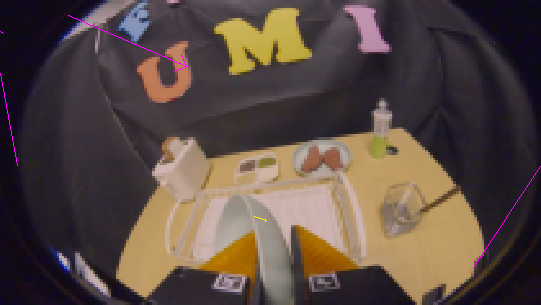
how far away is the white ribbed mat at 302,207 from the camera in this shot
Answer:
approximately 0.43 m
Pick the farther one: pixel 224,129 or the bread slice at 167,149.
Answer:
pixel 224,129
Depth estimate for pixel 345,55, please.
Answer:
approximately 0.58 m
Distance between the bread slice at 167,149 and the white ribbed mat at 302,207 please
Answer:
approximately 0.49 m
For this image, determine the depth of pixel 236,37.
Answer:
approximately 0.55 m
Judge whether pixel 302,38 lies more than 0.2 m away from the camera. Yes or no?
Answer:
yes
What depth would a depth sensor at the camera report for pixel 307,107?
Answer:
approximately 0.74 m
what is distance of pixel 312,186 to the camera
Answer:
approximately 0.48 m
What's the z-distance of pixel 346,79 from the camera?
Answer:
approximately 0.64 m
